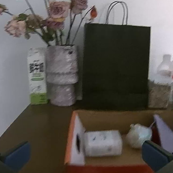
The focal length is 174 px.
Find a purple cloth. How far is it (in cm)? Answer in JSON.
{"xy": [165, 132], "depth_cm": 42.0}
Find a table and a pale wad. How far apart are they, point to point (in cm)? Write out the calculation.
Table: pixel (41, 130), depth ~ 51.7 cm
Pale wad: pixel (138, 135), depth ~ 39.5 cm
Gap across the image ~ 26.2 cm
Depth gap = 51.7 - 39.5 = 12.2 cm
Distance = sqrt(gap across the image**2 + depth gap**2) = sqrt(26.2**2 + 12.2**2) = 28.9 cm
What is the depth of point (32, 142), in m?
0.449
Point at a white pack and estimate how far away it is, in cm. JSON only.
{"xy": [103, 143], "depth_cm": 38.0}
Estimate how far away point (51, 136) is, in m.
0.483
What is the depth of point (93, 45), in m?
0.623
